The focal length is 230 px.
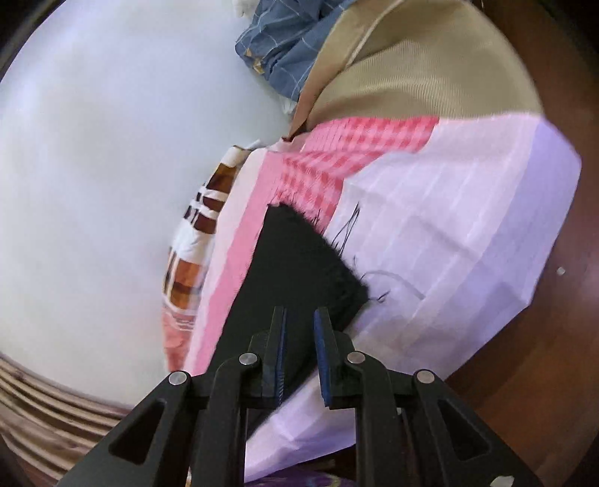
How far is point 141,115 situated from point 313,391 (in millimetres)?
841

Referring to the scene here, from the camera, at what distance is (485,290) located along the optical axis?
0.112m

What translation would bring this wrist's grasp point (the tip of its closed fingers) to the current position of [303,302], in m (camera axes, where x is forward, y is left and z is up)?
(0.072, -0.003, -0.007)

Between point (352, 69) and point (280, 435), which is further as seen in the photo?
point (352, 69)

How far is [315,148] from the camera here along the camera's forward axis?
1.392 feet

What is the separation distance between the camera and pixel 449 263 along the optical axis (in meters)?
0.125

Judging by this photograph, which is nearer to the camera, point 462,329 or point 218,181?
point 462,329

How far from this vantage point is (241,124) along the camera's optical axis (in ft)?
2.148

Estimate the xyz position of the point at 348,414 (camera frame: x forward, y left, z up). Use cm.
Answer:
(16.2, -4.3, -14.2)

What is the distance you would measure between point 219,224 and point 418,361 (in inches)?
23.86

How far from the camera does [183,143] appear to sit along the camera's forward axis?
610mm

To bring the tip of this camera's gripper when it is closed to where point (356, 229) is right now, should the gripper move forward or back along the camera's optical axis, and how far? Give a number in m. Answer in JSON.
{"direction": "forward", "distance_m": 0.052}

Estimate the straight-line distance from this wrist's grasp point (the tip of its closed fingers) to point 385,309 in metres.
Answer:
0.063

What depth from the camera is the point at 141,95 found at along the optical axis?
47.2cm

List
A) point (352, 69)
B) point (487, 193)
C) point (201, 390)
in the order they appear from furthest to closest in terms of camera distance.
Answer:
point (352, 69) → point (487, 193) → point (201, 390)

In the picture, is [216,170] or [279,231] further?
[216,170]

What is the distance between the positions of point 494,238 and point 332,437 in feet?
0.743

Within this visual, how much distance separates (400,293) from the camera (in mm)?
145

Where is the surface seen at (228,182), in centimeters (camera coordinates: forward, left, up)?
(60.6, 20.0, 20.2)

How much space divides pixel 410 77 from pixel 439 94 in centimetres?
5.7

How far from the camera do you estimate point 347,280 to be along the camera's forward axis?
0.563ft

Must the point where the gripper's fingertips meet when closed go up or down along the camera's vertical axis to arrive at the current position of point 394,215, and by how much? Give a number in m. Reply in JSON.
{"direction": "up", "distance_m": 0.065}

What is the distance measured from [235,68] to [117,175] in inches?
20.90

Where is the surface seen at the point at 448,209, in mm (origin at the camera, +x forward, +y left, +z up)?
(128, -100, 29)

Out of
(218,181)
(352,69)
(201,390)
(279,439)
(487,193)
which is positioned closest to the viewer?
(201,390)

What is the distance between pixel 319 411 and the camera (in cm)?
16.8

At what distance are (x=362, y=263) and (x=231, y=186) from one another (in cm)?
54.2
